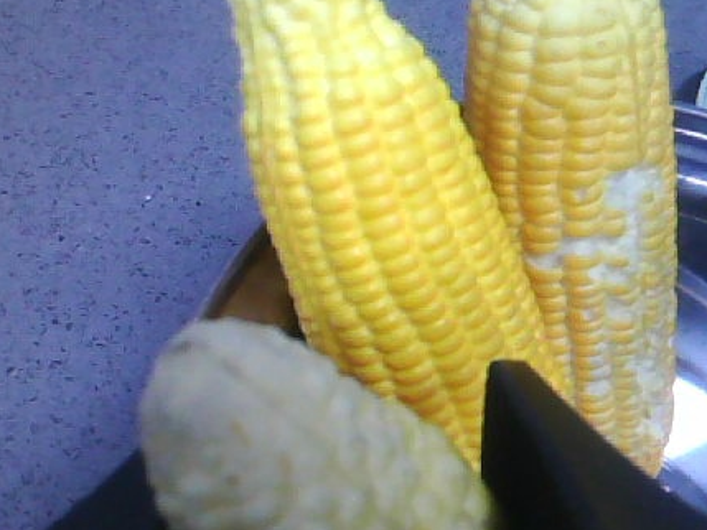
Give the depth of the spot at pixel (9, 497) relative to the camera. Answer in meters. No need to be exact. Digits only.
0.27
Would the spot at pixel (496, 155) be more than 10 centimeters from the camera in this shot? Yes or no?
Yes
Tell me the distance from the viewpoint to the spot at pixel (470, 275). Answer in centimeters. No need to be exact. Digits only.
15
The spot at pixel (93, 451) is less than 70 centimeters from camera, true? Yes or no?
Yes
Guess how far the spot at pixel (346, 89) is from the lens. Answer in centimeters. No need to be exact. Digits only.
13
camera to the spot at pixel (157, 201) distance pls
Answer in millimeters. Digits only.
343
